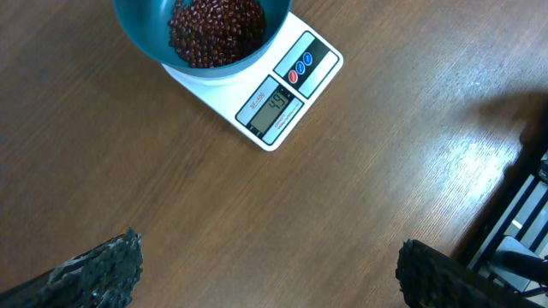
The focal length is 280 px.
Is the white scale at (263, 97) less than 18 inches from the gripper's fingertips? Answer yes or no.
yes
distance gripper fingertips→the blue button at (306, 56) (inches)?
Estimated at 11.4 inches.
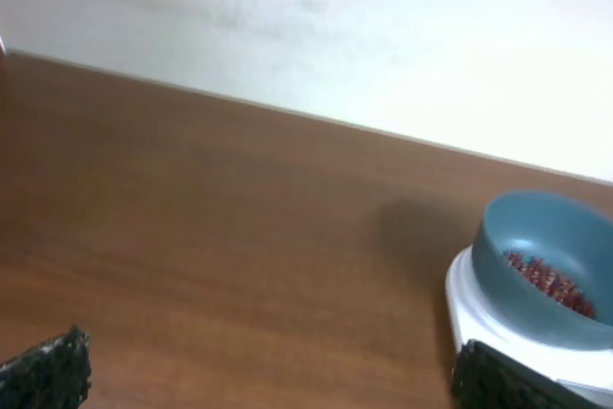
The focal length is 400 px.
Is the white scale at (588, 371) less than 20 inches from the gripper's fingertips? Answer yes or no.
yes
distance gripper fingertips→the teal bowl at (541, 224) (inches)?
Estimated at 17.0 inches.
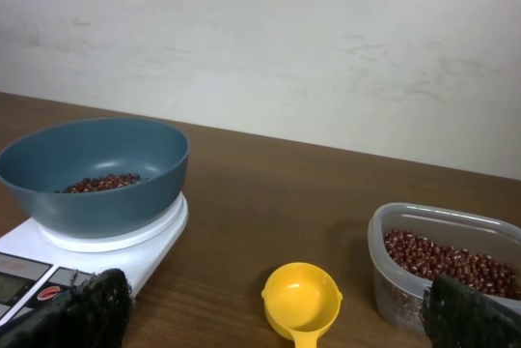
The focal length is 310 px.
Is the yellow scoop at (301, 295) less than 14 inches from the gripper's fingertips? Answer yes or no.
yes
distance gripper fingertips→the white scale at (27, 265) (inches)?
Estimated at 11.6 inches.
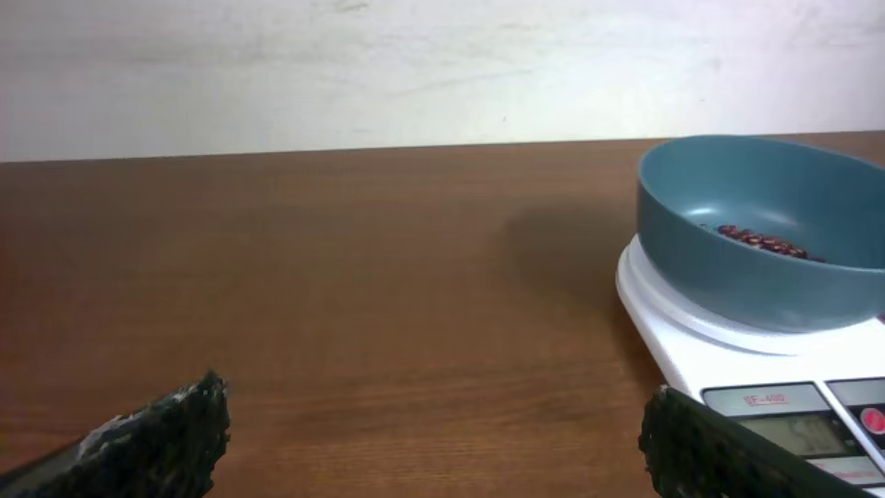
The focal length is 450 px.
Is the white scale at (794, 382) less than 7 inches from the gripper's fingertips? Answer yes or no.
no
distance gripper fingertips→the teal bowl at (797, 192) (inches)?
Estimated at 14.1 inches.
